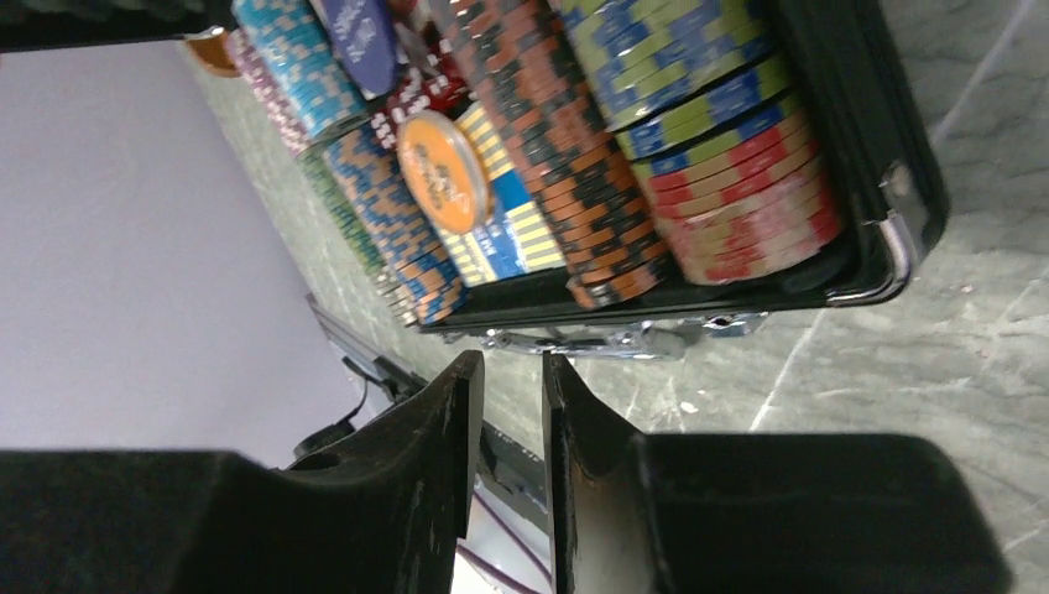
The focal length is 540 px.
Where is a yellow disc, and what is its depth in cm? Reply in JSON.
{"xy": [438, 160], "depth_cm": 20.4}
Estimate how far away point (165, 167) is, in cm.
58.5
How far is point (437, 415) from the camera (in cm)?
9.5
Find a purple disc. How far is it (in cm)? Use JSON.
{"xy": [361, 36], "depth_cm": 19.5}
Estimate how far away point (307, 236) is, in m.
0.576
